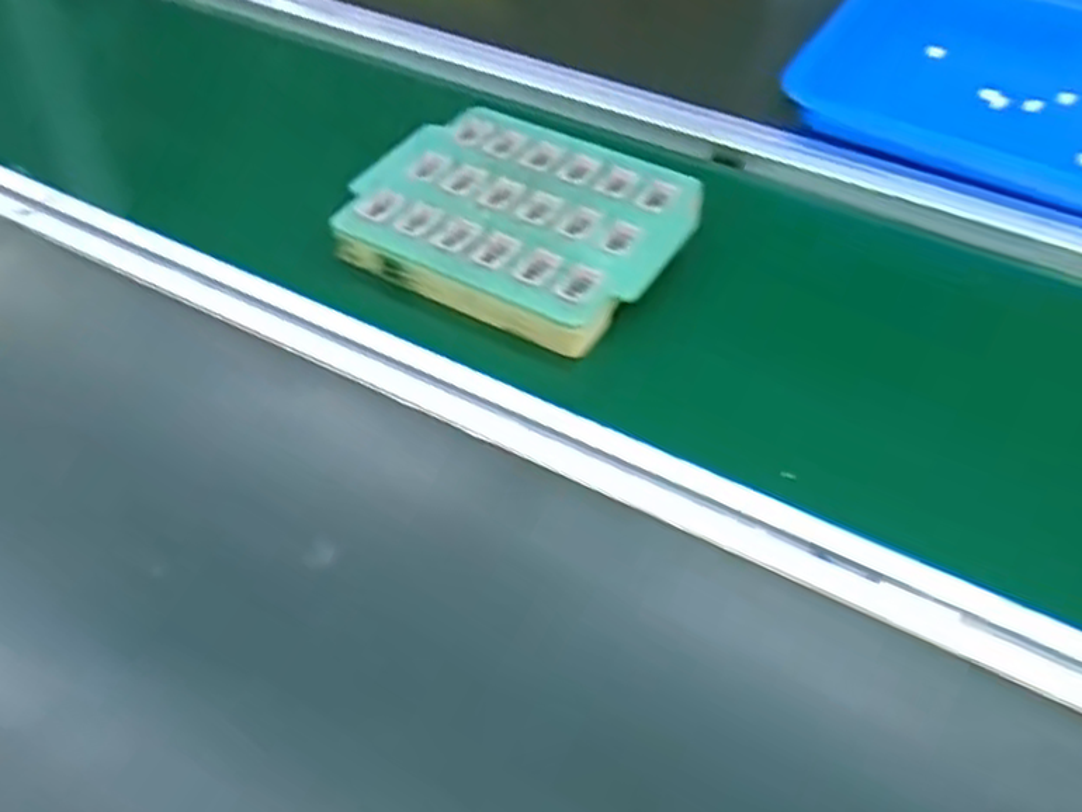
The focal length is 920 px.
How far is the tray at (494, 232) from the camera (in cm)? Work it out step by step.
Edge pixels: (371, 164), (657, 278)
Real size ≈ 21.9 cm
Size in the image = √((657 - 371)² + (278 - 164)²) = 308 px
Depth = focal length × real size / size in the image = 920 × 21.9 / 308 = 65.4 cm
